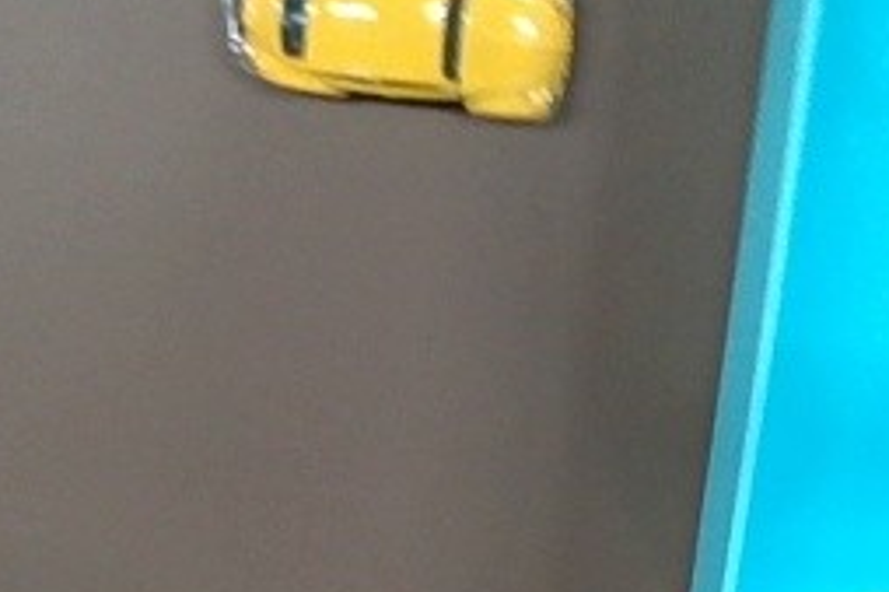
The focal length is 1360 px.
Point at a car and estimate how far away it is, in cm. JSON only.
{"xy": [404, 29], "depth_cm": 42.3}
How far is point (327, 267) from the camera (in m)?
0.471
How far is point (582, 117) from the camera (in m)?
0.459
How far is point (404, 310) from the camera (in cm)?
47.4
